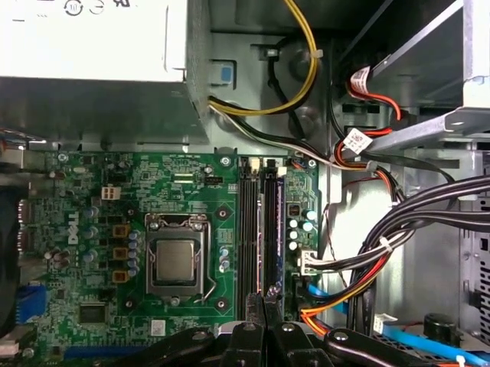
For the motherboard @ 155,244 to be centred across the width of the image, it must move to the right.
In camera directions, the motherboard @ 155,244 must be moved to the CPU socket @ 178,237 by 0.018 meters right, 0.006 meters up and 0.000 meters forward.
